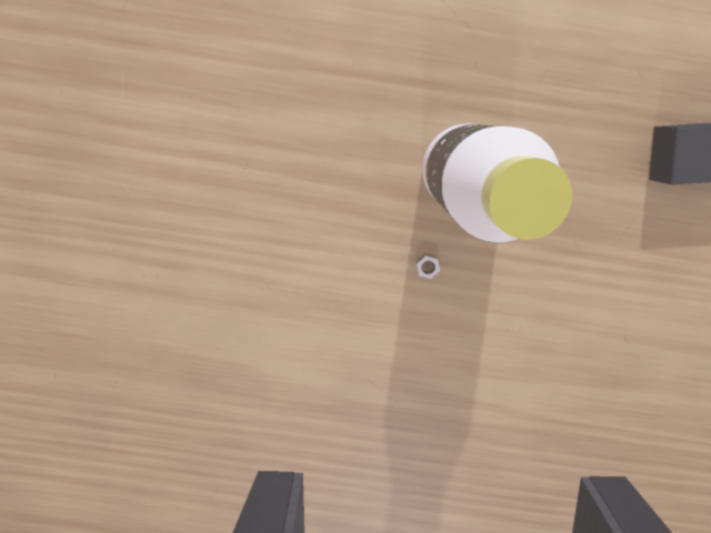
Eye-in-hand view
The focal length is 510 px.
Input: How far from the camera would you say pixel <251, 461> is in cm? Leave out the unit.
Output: 35.7
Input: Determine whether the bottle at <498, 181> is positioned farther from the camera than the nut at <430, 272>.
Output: nope
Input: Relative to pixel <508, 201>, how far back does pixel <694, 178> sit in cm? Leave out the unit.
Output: 9.1
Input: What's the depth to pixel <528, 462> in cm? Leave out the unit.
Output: 35.7
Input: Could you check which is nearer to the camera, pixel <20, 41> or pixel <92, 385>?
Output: pixel <20, 41>
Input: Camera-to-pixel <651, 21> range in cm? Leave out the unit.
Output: 27.8
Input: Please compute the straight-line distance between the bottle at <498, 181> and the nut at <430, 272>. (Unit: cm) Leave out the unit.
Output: 13.3
